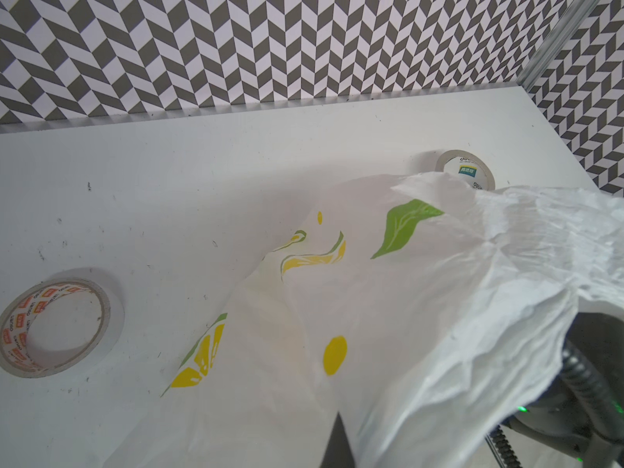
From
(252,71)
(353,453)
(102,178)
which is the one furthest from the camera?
(252,71)

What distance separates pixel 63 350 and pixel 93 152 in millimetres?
251

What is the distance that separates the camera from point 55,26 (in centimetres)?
37.3

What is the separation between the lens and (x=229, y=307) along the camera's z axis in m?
0.32

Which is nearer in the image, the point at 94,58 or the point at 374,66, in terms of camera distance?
the point at 94,58

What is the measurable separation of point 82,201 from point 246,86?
28.5 cm

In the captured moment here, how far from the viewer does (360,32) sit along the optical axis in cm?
45.7

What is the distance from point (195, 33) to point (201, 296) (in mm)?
337

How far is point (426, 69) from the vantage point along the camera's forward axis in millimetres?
547

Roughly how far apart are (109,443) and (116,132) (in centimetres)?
37.8

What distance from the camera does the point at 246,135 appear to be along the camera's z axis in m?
0.46

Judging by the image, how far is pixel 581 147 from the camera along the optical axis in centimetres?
55.7

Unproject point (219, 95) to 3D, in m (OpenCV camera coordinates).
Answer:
(-0.148, -0.213, 0.480)

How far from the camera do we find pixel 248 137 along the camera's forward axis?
0.46 m

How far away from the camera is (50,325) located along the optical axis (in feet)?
1.03

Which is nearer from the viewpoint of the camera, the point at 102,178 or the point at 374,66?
the point at 102,178

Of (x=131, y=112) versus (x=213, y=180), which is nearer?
(x=213, y=180)

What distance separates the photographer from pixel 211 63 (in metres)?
0.44

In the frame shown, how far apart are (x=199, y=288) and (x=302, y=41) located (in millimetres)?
388

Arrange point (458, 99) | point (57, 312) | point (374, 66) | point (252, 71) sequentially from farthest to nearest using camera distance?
point (458, 99), point (374, 66), point (252, 71), point (57, 312)

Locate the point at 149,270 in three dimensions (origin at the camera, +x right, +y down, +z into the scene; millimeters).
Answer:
(-193, 44, 346)

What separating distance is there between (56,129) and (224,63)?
0.25 metres

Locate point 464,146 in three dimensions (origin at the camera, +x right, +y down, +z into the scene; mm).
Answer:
(309, -164, 504)
